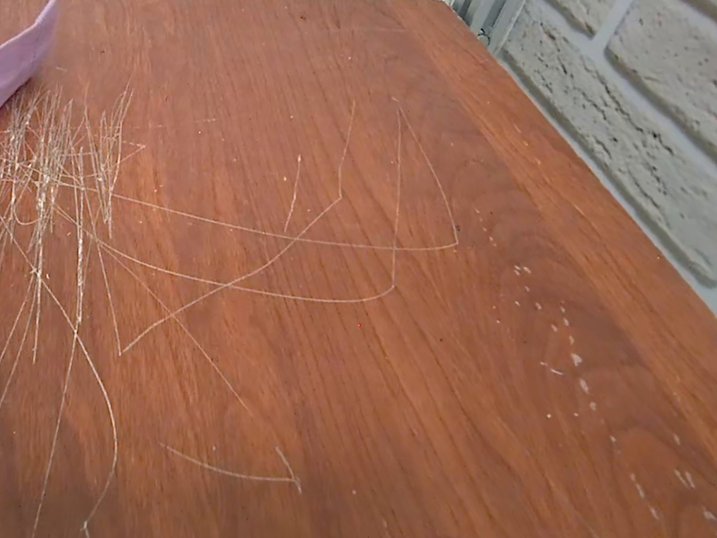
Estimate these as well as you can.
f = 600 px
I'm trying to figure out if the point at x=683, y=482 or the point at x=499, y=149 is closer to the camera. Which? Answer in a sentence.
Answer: Depth-wise, of the point at x=683, y=482 and the point at x=499, y=149, the nearer is the point at x=683, y=482.
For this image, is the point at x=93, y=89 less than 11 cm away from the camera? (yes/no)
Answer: No
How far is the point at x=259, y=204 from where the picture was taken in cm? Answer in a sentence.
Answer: Measured from the camera, the point at x=259, y=204 is 25.9 cm away.
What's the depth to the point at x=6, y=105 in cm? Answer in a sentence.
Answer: The range from the camera to the point at x=6, y=105 is 24.8 cm.
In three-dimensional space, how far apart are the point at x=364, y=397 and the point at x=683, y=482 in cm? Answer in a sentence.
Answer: The segment joining the point at x=364, y=397 and the point at x=683, y=482 has a length of 9.9 cm.
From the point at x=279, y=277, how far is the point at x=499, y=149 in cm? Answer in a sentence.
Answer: A straight line from the point at x=279, y=277 to the point at x=499, y=149 would be 14.6 cm long.
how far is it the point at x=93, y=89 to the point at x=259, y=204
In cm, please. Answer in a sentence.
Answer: Measured in 3D, the distance from the point at x=93, y=89 to the point at x=259, y=204 is 10.5 cm.
